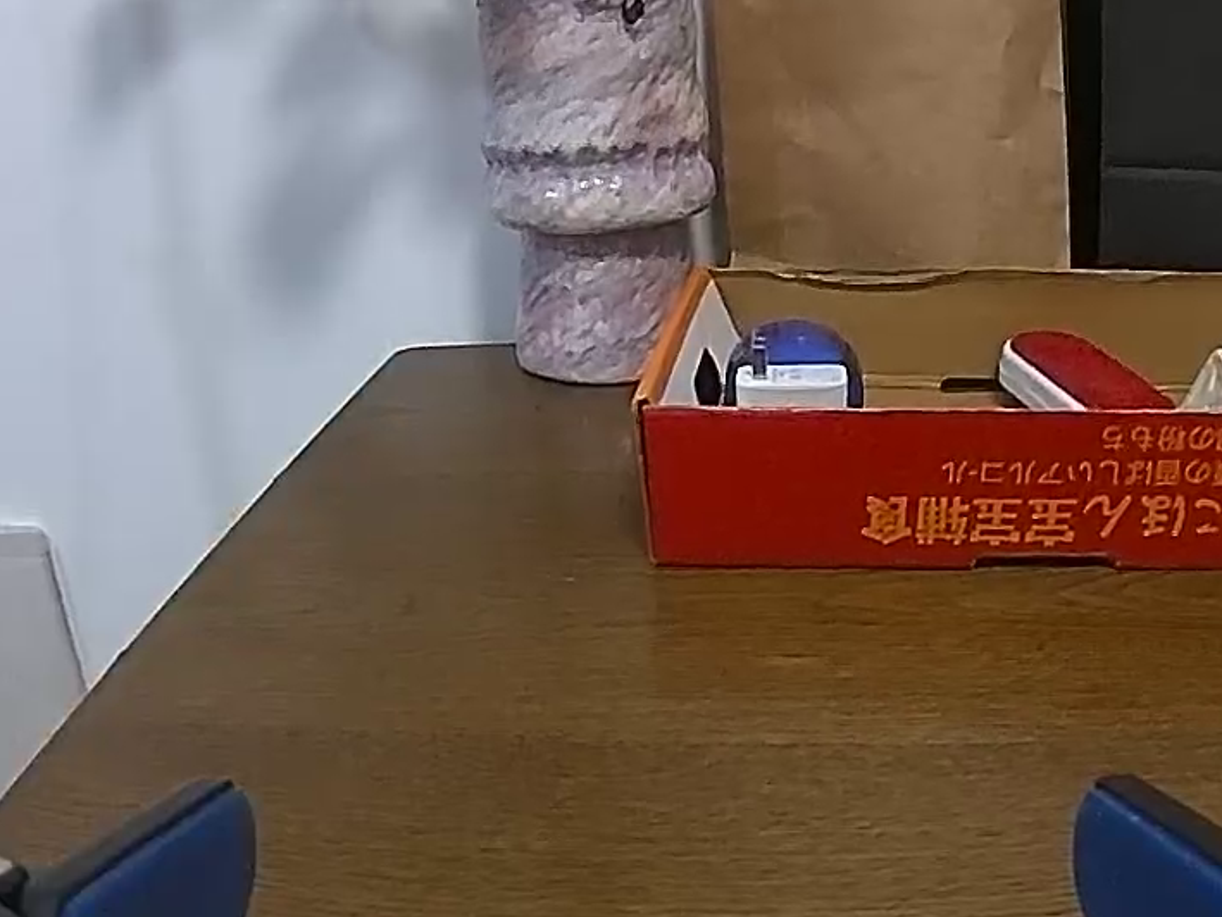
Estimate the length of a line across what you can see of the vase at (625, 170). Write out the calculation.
Actual size ≈ 12.6 cm
Endpoints: (487, 184), (710, 163)
Apparent size = √((710 − 487)² + (184 − 163)²) = 224 px
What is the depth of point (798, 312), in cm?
70.6
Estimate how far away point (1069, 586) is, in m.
0.49
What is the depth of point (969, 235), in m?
0.71
